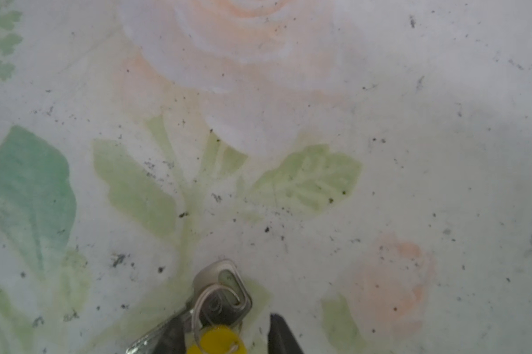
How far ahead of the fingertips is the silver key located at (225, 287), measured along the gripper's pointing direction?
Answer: 28 millimetres.
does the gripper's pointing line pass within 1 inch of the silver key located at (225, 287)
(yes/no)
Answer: Yes.
